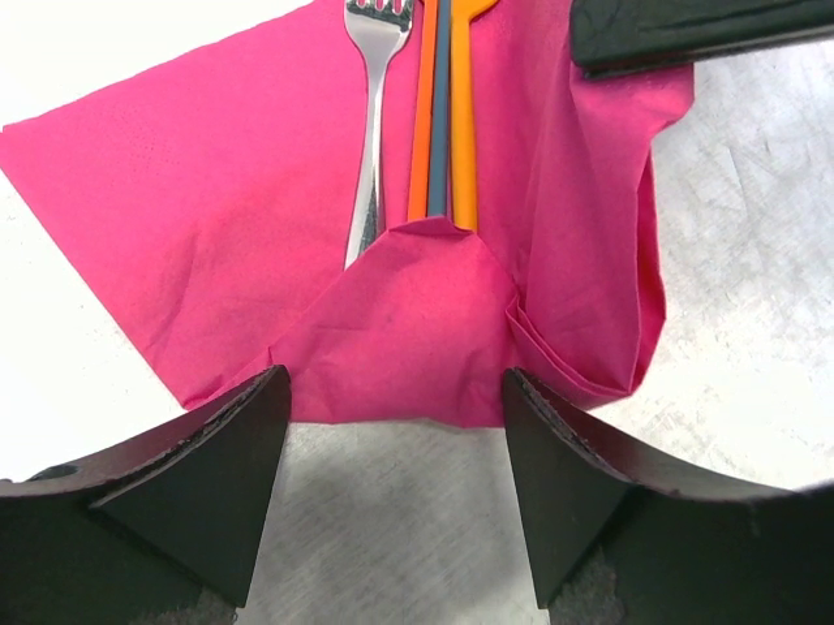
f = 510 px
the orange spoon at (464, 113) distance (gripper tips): 0.099m
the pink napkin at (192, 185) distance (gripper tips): 0.091m
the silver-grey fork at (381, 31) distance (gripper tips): 0.132m
